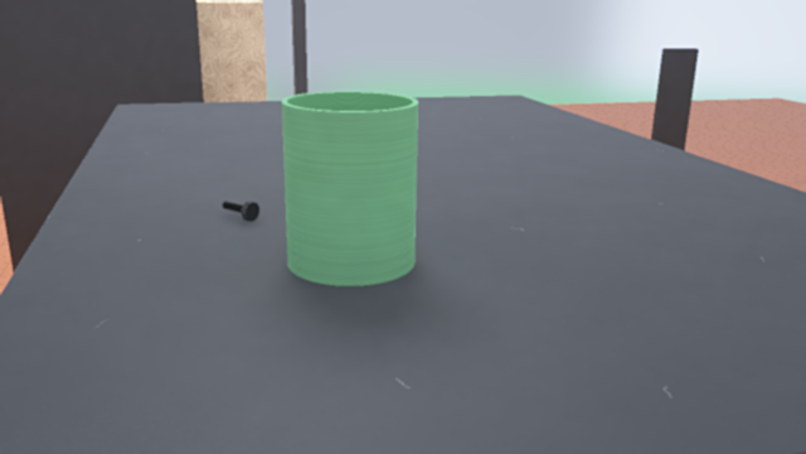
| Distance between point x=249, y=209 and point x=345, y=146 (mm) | 152 millimetres |
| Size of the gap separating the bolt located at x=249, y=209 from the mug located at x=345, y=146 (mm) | 66 millimetres |
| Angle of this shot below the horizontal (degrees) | 18 degrees |
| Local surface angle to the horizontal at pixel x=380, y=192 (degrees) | 90 degrees |
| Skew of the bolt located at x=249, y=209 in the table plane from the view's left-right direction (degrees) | 34 degrees |
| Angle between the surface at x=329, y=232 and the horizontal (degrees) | 90 degrees |
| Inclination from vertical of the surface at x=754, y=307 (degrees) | 90 degrees |
